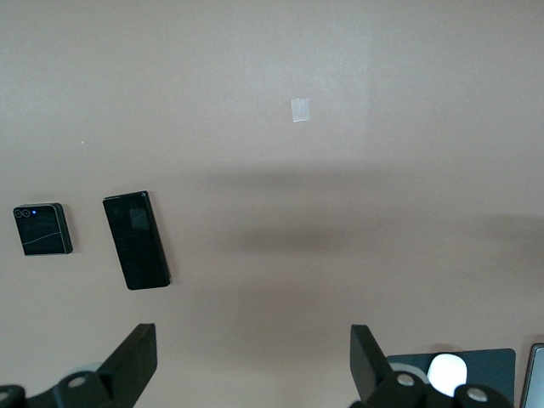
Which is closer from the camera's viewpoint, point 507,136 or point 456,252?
point 507,136

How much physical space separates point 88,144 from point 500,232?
2.036 feet

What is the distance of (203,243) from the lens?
1.693 ft

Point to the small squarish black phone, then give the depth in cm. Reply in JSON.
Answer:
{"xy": [43, 230], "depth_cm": 52.0}

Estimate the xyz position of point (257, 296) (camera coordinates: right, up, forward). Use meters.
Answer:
(-0.028, -0.143, 0.532)

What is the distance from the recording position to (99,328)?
0.573 metres

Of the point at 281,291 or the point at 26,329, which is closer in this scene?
the point at 281,291

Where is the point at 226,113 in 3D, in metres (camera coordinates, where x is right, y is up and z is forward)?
(-0.068, 0.132, 0.463)

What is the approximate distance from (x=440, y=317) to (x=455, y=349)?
0.066 metres

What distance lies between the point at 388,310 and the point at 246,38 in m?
0.453

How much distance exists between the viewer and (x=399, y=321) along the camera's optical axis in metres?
0.523

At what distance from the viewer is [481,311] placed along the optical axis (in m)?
0.509

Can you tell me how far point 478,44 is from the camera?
416mm

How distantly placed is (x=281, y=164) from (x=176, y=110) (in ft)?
0.553

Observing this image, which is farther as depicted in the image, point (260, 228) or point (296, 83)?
point (260, 228)

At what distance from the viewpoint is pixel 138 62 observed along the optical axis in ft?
1.489

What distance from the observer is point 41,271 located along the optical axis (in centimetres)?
55.4

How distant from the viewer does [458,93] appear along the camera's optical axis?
432 millimetres
